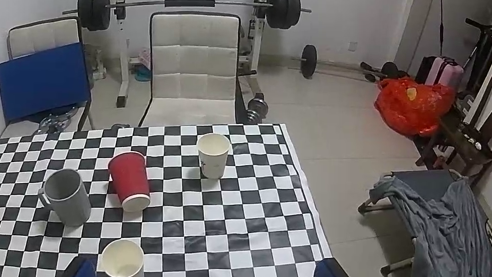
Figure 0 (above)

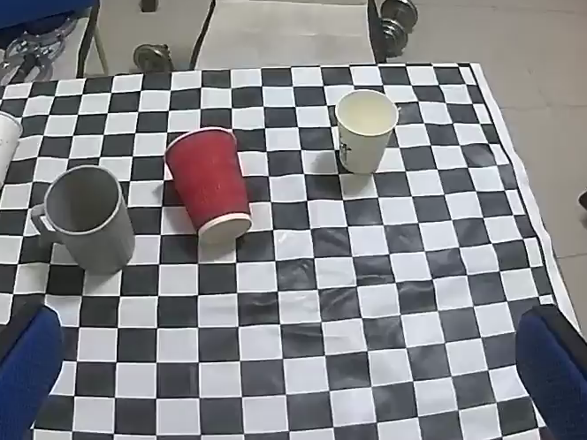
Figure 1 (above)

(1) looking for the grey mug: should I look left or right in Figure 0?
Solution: Left
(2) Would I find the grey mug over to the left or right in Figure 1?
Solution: Left
